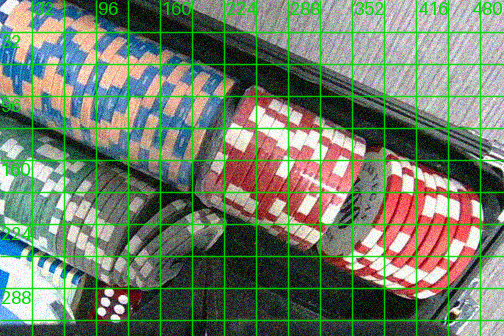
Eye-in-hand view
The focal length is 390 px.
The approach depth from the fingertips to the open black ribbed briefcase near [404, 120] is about 5 mm.
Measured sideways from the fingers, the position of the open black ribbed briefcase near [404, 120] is 56 mm to the right.
